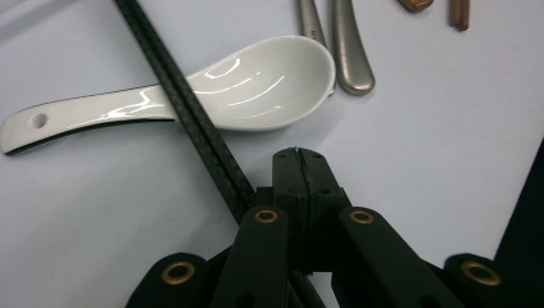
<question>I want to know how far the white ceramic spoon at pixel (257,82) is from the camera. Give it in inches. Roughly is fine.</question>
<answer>5</answer>
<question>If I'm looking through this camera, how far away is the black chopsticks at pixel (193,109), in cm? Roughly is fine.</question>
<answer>11</answer>
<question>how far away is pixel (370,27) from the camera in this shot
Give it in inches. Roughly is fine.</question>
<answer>6</answer>
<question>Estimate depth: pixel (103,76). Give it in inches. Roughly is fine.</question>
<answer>5</answer>
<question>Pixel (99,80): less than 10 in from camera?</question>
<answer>Yep.</answer>
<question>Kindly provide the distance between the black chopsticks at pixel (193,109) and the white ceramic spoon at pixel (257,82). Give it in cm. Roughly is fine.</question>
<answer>3</answer>
